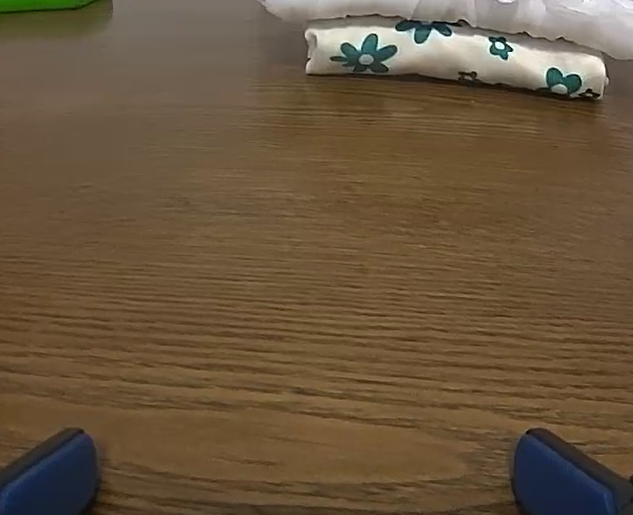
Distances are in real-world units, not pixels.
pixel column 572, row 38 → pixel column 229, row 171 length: 21.7 centimetres
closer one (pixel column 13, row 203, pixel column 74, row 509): pixel column 74, row 509
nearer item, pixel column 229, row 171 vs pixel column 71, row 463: pixel column 71, row 463
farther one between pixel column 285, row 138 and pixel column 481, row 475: pixel column 285, row 138
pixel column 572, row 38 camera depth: 34.1 centimetres
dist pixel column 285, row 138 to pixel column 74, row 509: 22.5 centimetres
